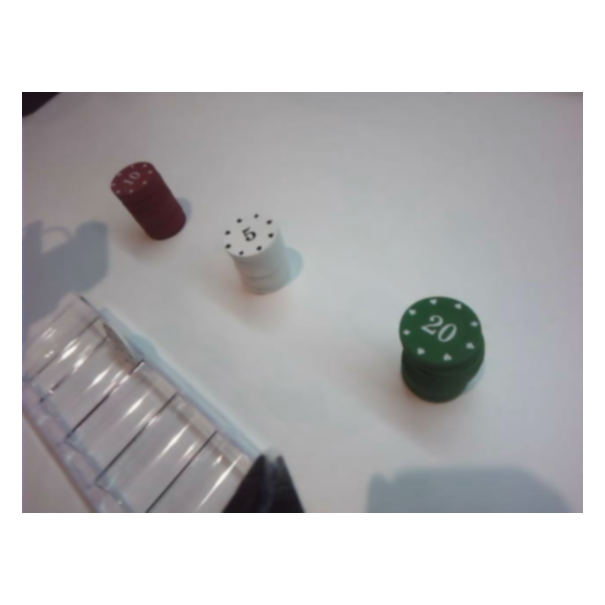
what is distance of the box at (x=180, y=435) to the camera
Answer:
10.1 inches
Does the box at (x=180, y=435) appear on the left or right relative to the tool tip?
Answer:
Left
